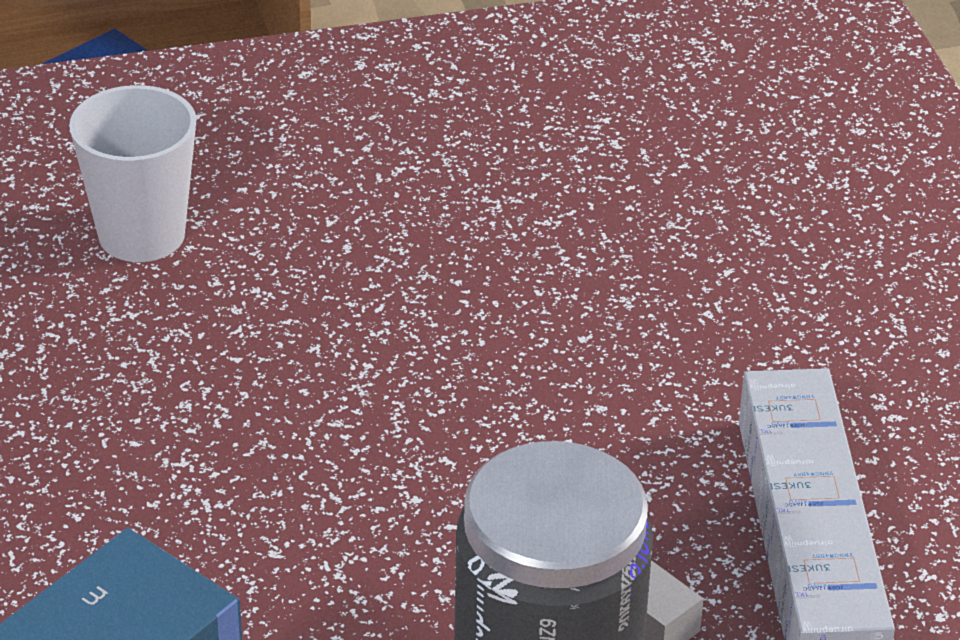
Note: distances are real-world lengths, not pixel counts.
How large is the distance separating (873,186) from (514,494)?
49.0 centimetres

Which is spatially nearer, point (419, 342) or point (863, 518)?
point (863, 518)

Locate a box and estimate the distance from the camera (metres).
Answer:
[811,509], 1.334 metres

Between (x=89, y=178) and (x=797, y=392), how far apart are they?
395 millimetres

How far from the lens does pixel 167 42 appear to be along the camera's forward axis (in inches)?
118.82

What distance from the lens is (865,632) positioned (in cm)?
127.7

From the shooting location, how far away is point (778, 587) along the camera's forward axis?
1.33 m

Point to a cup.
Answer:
(136, 168)

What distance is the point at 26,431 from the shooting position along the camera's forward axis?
1.42 m

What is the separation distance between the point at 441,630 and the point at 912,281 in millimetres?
366

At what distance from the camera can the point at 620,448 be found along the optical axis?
1.42m

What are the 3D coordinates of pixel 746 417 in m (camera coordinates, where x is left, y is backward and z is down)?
(-0.134, -1.408, 0.049)

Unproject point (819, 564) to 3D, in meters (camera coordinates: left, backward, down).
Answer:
(-0.159, -1.306, 0.114)

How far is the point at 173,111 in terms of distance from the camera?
4.970 feet

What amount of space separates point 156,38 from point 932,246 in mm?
1616

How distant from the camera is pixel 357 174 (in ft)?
5.21

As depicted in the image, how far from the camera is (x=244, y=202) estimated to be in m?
1.57

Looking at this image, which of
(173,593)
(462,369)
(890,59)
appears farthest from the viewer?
(890,59)

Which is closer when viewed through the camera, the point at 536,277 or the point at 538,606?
the point at 538,606
